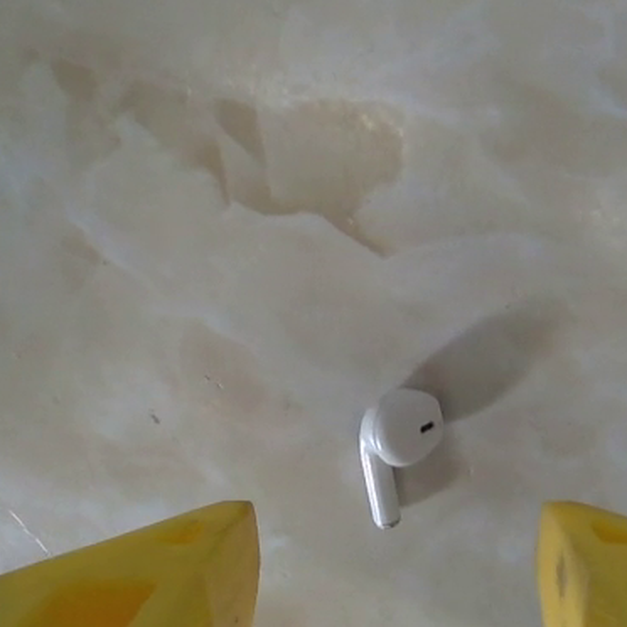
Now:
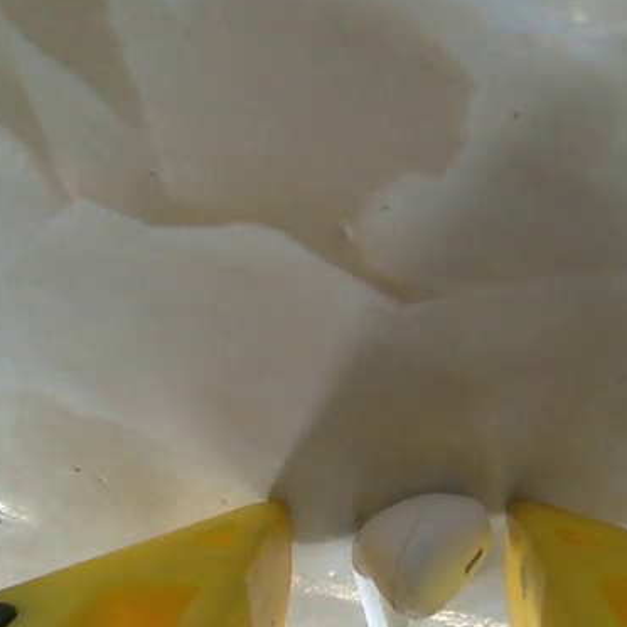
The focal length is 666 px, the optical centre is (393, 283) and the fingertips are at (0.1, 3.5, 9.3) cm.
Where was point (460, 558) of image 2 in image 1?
[417, 424]
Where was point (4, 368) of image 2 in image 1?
[185, 303]
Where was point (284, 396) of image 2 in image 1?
[321, 319]
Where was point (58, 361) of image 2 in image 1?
[210, 298]
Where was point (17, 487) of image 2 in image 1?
[173, 393]
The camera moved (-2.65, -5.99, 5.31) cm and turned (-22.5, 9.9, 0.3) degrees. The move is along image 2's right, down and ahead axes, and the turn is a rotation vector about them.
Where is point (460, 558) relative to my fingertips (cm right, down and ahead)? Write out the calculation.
In image 1: (417, 424)
Lens distortion: small
Corrected for the turn = (417, 424) rotated by (22.5, -9.9, -0.3) degrees = (300, 159)
Shift in y = 159 - 558 = -399 px
Pixels from centre = 159 - 283 = -124 px
Depth = (focal length × move down - pixels from centre × move ahead) / shift = (666 × (-5.99) - (-124) × 5.31) / (-399) = (-3989.34 - (-658.44)) / (-399) = -3330.9 / (-399) = 8.3 cm
Right of the camera = (x - centre x) × depth / focal length = (460 - 393) × 8.3 / 666 = 0.8 cm
Down from the camera = (y - centre y) × depth / focal length = (558 - 283) × 8.3 / 666 = 3.4 cm
Offset = (right, down, depth) - fingertips = (0.8, 3.4, 8.3) - (0.1, 3.5, 9.3) = (0.7, -0.1, -1.0) cm
Would closing now pinch that exact spot? yes
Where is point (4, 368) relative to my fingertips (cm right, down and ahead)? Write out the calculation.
In image 1: (185, 303)
Lens distortion: small
Corrected for the turn = (185, 303) rotated by (22.5, -9.9, -0.3) degrees = (27, 22)
Shift in y = 22 - 368 = -346 px
Pixels from centre = 22 - 283 = -261 px
Depth = (focal length × move down - pixels from centre × move ahead) / shift = (666 × (-5.99) - (-261) × 5.31) / (-346) = (-3989.34 - (-1385.91)) / (-346) = -2603.43 / (-346) = 7.5 cm
Right of the camera = (x - centre x) × depth / focal length = (4 - 393) × 7.5 / 666 = -4.4 cm
Down from the camera = (y - centre y) × depth / focal length = (368 - 283) × 7.5 / 666 = 1.0 cm
Offset = (right, down, depth) - fingertips = (-4.4, 1.0, 7.5) - (0.1, 3.5, 9.3) = (-4.5, -2.5, -1.8) cm
Would closing now pinch that exact spot? no
